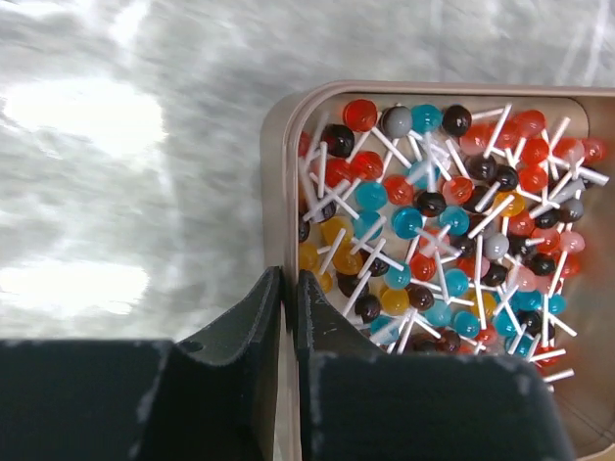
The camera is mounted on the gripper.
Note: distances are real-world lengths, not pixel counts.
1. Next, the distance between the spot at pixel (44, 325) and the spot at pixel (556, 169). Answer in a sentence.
From the spot at pixel (44, 325) to the spot at pixel (556, 169) it is 260 mm.
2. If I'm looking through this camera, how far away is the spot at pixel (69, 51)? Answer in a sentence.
The spot at pixel (69, 51) appears at a camera distance of 143 mm.
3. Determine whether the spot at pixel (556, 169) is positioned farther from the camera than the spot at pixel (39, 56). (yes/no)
yes
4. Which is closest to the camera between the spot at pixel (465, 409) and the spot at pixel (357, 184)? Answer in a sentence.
In the depth comparison of the spot at pixel (465, 409) and the spot at pixel (357, 184), the closer one is the spot at pixel (465, 409).
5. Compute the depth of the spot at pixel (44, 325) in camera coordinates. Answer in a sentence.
The distance between the lens and the spot at pixel (44, 325) is 166 mm.
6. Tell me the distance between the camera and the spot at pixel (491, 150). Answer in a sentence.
The camera is separated from the spot at pixel (491, 150) by 188 mm.
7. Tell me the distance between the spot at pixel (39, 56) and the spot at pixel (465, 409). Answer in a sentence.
The distance of the spot at pixel (39, 56) from the spot at pixel (465, 409) is about 176 mm.
